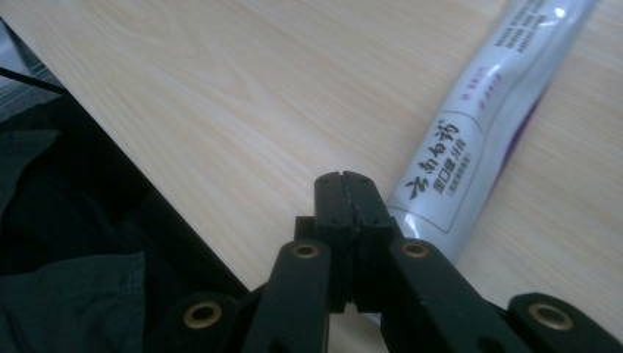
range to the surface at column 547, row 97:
15 cm
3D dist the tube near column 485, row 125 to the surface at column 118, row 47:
21 cm
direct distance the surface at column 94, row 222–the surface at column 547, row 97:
31 cm
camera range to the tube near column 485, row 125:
13 cm
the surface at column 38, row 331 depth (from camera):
21 cm
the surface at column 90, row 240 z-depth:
24 cm
